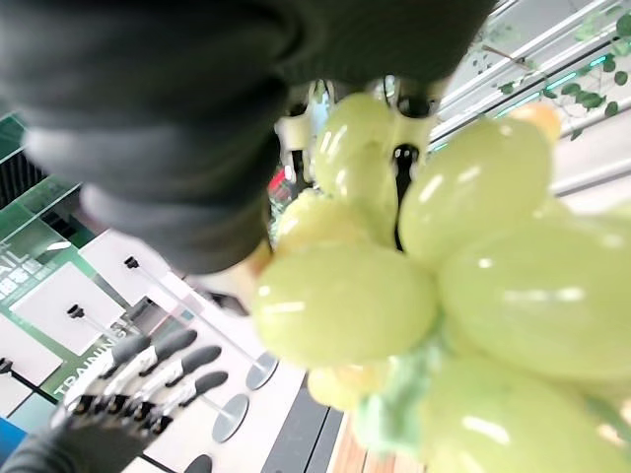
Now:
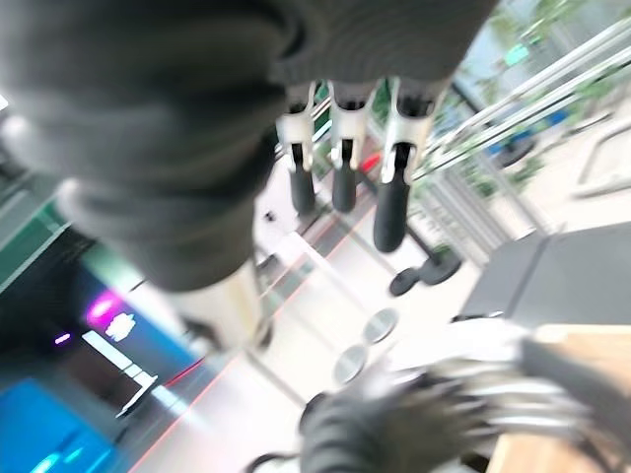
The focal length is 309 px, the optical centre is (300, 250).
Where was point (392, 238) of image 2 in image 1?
moved
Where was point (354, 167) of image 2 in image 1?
moved
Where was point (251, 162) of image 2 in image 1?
on the gripper
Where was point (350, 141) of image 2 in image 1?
moved
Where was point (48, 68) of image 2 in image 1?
on the gripper
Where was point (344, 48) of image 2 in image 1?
on the gripper
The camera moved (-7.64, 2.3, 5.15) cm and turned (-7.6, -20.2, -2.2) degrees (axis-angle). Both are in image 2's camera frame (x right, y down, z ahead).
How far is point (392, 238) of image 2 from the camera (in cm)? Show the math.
In image 1: it moved, so can't triangulate
Estimated depth ≈ 14.4 cm
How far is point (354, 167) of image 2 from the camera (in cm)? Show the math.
In image 1: it moved, so can't triangulate
Estimated depth ≈ 17.1 cm
